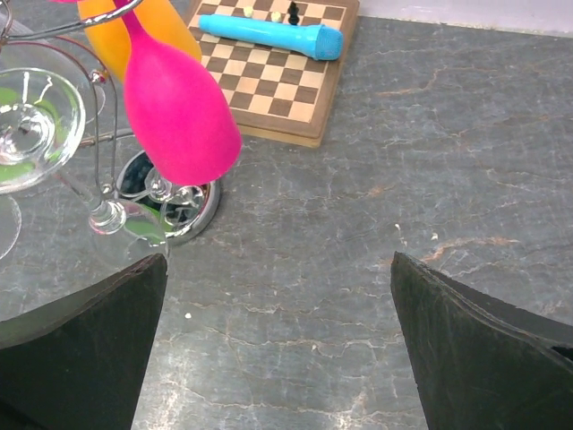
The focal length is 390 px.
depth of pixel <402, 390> 42.4 centimetres
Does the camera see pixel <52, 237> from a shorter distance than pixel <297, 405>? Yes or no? No
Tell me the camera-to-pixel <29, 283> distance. 50.6 centimetres
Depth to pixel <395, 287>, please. 14.5 centimetres
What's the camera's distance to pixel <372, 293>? 47.0 centimetres
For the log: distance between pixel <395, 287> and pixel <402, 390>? 33.6 centimetres
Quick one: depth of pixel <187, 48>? 36.3 centimetres
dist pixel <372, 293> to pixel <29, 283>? 44.9 centimetres
